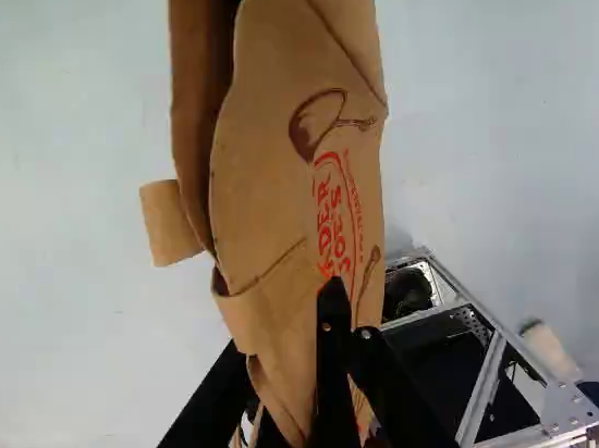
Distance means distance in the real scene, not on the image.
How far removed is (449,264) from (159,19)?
3.380 ft

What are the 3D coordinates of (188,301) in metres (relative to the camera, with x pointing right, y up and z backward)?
(-0.371, -0.263, -0.884)

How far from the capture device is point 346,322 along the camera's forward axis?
139mm

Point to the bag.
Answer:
[286, 170]

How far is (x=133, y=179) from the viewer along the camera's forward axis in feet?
2.536

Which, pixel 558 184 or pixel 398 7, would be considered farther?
pixel 558 184

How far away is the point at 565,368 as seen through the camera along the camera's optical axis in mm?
766

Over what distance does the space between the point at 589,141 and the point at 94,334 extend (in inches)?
65.47

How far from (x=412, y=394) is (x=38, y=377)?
5.036ft

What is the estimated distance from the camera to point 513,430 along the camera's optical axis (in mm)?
293

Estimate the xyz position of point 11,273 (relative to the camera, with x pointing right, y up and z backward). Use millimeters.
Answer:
(-988, -170, -894)

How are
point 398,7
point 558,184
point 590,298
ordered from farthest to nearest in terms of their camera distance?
point 590,298 > point 558,184 > point 398,7

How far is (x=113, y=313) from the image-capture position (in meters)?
0.916

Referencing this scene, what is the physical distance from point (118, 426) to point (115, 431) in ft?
0.112

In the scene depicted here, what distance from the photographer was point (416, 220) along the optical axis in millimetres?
747

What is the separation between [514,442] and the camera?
26.8 cm

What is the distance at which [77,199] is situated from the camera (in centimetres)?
79.9

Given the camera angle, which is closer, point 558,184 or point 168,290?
point 558,184
